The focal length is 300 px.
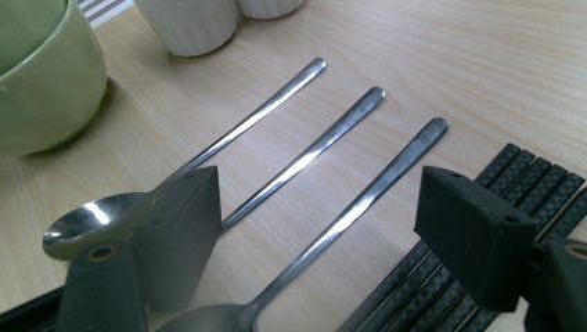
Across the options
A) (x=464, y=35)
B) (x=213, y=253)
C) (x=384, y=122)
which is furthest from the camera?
(x=464, y=35)

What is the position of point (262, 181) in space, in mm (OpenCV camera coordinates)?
(-16, 9, 161)

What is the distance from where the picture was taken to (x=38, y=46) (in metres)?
0.150

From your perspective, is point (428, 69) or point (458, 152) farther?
point (428, 69)

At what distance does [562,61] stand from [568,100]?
1.17 inches

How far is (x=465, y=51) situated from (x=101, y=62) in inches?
9.13

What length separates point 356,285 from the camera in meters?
0.127

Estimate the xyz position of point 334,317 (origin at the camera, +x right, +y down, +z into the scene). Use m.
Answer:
(0.017, 0.062, 0.122)

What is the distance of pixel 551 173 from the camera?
0.133 meters

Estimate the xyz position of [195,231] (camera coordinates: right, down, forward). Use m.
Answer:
(-0.026, 0.018, 0.081)

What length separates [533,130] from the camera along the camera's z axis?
0.491 feet

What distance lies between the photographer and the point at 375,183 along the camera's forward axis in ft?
0.490

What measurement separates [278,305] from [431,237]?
72 millimetres

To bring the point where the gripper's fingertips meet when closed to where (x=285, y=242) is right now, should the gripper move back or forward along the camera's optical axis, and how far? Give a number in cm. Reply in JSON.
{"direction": "forward", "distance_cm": 3.0}

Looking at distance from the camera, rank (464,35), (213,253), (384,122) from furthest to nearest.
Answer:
(464,35) > (384,122) > (213,253)

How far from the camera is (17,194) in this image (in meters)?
0.186

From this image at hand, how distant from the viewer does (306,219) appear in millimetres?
146

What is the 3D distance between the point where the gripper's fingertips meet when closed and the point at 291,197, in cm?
4.3

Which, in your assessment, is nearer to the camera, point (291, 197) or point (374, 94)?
point (291, 197)

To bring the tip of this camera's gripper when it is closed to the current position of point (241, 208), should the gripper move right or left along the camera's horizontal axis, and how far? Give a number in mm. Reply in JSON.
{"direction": "left", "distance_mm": 35}

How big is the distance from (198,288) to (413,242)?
9.9cm

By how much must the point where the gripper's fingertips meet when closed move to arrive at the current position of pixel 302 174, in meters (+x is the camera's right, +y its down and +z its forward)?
(-0.004, -0.001, 0.047)

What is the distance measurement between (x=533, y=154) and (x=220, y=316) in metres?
0.159

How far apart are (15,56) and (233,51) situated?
122 mm

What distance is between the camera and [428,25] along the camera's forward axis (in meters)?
0.202

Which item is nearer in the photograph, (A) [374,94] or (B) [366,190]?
(B) [366,190]

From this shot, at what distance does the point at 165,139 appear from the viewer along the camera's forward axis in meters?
0.189
